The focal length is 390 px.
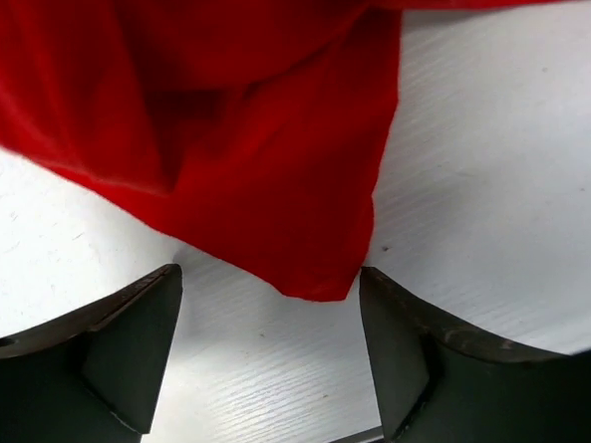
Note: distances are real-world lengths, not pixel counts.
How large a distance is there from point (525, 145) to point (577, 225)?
0.040 m

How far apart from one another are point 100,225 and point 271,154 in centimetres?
7.0

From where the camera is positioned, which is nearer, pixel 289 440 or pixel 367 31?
pixel 367 31

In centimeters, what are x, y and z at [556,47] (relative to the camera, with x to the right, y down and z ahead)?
(7.3, -4.9, 11.2)

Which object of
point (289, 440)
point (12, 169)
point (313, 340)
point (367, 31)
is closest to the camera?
point (367, 31)

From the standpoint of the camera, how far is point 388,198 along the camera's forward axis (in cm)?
13.6

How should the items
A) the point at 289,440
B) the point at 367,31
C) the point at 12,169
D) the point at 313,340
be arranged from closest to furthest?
the point at 367,31
the point at 12,169
the point at 313,340
the point at 289,440

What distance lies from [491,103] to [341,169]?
1.92 inches

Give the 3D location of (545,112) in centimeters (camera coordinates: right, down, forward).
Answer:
(7.6, -3.3, 12.1)

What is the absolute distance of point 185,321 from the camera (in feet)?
0.538

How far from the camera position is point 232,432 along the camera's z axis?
204 millimetres

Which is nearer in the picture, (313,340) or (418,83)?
(418,83)

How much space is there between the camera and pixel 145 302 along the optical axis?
11.1 centimetres

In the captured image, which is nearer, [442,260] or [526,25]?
[526,25]

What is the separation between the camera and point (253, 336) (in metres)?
0.169

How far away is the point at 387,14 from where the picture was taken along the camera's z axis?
10.5 cm

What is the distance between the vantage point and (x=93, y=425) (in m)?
0.082

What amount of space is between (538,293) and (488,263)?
0.028 metres

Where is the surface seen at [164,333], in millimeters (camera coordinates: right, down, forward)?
(-44, 38, 129)

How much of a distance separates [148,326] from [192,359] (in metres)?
0.069

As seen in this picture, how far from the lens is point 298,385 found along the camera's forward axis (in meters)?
0.185

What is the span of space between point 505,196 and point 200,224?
4.16 inches

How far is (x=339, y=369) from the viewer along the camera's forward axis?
179mm
